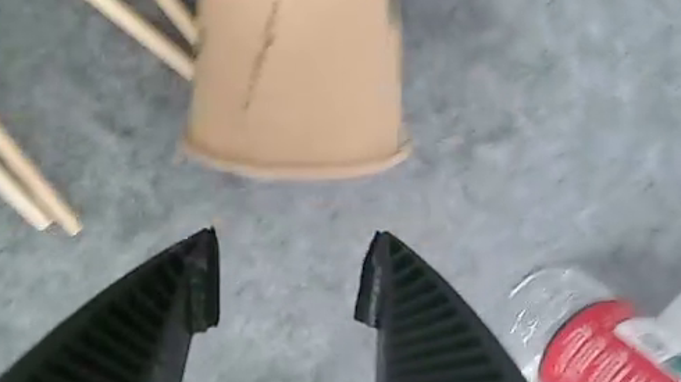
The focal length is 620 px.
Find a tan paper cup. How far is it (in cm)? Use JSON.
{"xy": [296, 11], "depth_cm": 16.8}
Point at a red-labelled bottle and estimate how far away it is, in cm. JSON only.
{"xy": [602, 374], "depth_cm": 29.4}
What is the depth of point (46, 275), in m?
0.235
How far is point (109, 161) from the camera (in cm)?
22.5
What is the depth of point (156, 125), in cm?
22.6
